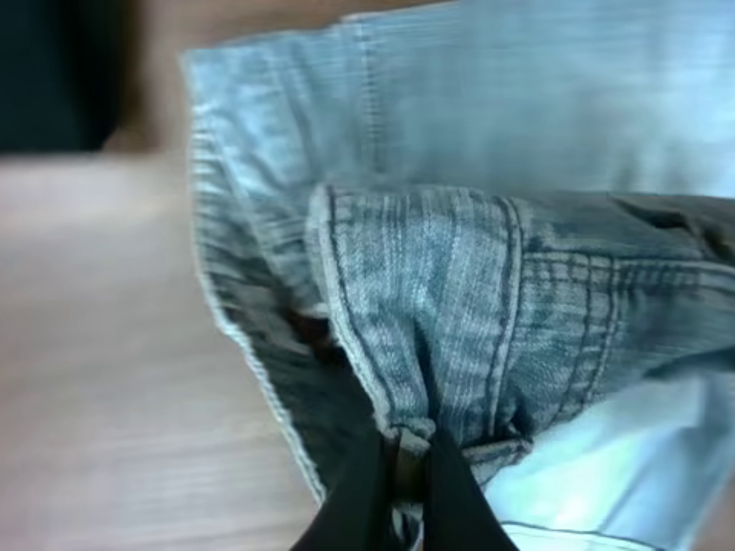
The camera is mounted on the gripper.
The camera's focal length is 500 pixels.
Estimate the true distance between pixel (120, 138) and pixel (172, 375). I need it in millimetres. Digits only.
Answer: 146
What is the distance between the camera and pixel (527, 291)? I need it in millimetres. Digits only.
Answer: 154
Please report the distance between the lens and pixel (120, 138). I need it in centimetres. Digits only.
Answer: 29.7
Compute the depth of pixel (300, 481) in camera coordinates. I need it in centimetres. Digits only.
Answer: 34.2
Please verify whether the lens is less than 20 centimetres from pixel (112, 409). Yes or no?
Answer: no
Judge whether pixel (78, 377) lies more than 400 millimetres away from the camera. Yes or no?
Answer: no
